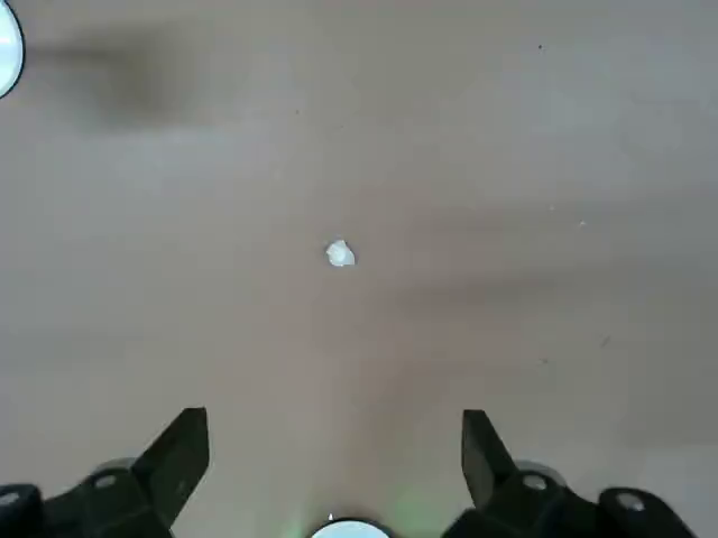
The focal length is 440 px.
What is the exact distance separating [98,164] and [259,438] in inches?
16.68

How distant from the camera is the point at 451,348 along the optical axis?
0.595 meters

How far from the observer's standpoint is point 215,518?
2.152ft

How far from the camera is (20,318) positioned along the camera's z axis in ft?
1.896

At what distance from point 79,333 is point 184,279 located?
168mm

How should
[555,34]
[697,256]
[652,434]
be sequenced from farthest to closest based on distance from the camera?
[652,434], [697,256], [555,34]

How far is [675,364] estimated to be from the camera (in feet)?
1.987

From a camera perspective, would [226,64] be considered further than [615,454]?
No

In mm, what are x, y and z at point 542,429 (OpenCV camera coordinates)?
(263, 224, 627)

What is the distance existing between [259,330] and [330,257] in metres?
0.139

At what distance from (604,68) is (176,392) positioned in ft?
2.267

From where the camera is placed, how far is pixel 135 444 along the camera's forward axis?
2.048 ft

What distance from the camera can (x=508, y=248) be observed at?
56.4cm

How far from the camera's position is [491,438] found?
11.8 centimetres

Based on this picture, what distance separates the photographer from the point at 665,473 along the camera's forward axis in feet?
2.123

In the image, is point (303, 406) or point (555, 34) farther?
point (303, 406)

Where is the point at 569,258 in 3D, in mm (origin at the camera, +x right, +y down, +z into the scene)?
(273, -22, 568)

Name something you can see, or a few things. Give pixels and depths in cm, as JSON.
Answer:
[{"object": "small white crumb", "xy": [341, 253], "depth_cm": 56.0}]
